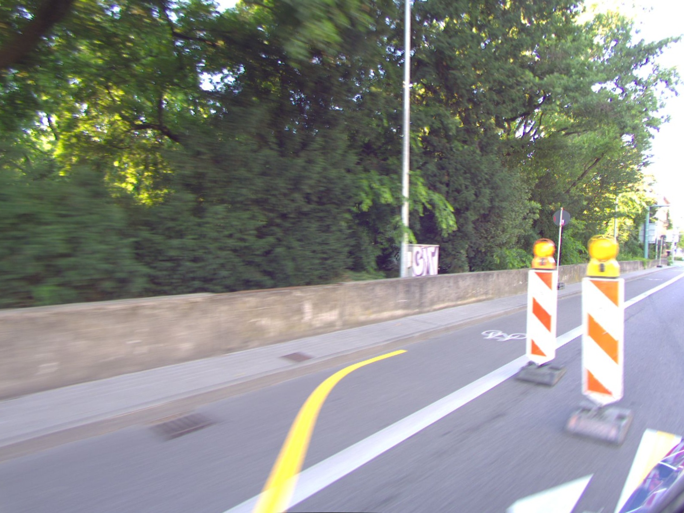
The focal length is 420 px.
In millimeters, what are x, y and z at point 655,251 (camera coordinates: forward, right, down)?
(45583, 32989, -507)

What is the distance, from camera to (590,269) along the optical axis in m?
21.0

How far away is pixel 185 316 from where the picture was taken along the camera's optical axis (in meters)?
5.15

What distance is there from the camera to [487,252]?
15.5 metres

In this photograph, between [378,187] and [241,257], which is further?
[378,187]

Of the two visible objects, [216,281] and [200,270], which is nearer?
[200,270]

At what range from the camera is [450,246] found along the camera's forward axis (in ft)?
41.6

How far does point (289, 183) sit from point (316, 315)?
2.58 metres

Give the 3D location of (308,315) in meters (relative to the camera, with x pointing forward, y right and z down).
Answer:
(6.76, -0.54, 0.91)

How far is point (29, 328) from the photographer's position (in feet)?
12.9

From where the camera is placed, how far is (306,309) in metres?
6.69

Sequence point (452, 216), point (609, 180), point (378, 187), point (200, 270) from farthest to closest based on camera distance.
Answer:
1. point (609, 180)
2. point (452, 216)
3. point (378, 187)
4. point (200, 270)

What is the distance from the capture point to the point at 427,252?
452 inches

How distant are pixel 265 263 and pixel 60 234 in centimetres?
369

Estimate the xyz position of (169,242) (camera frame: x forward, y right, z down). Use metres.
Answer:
(6.48, -2.67, -0.21)

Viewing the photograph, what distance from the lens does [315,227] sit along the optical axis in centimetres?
867

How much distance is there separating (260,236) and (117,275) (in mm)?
3299

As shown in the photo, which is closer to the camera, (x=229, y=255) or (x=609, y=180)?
(x=229, y=255)

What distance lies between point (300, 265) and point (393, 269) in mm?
5195

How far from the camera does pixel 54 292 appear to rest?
485 centimetres

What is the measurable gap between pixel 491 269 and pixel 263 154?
755 centimetres

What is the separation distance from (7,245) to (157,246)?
76.6 inches

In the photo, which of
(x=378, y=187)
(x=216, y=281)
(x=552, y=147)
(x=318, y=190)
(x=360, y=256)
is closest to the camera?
(x=216, y=281)
